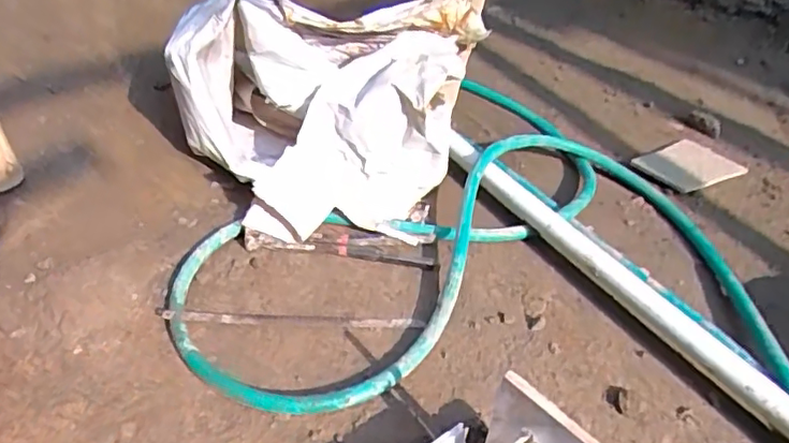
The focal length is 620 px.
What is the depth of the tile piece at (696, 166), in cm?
99.2
